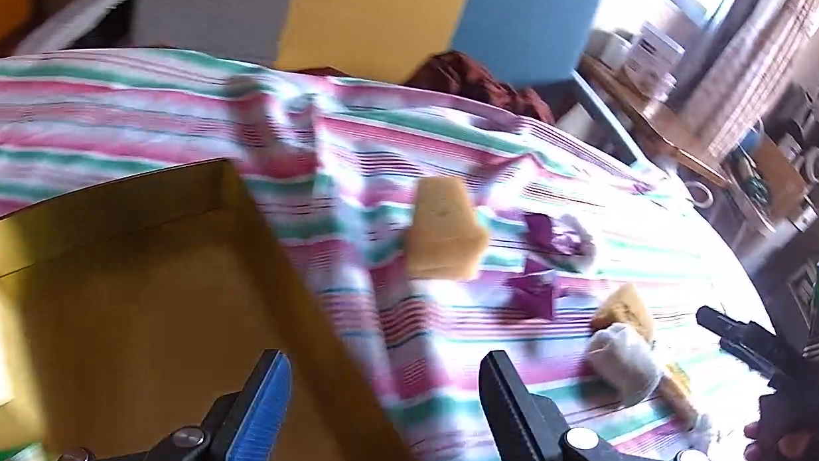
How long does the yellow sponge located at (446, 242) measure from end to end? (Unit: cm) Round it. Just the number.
8
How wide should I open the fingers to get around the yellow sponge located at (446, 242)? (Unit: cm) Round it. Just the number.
5
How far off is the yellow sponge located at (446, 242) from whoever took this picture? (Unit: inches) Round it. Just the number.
11
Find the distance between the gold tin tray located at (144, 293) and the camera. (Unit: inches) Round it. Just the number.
9
